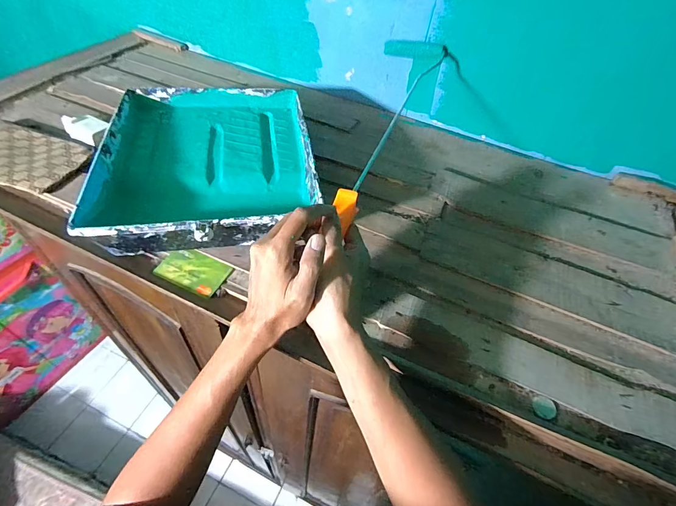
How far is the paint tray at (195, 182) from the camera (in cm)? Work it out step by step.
Edges: (67, 221), (322, 201)
Real size ≈ 38.8 cm
Apparent size = sqrt((322 - 67)^2 + (221 - 201)^2) = 256 px
Focal length ≈ 350 px
Distance from the camera = focal length * real size / apparent size = 350 * 38.8 / 256 = 53.0 cm
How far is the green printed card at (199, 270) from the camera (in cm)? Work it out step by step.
Edges: (164, 257), (222, 284)
Real size ≈ 8.2 cm
Apparent size = sqrt((222 - 164)^2 + (284 - 257)^2) = 64 px
Distance from the camera = focal length * real size / apparent size = 350 * 8.2 / 64 = 44.8 cm
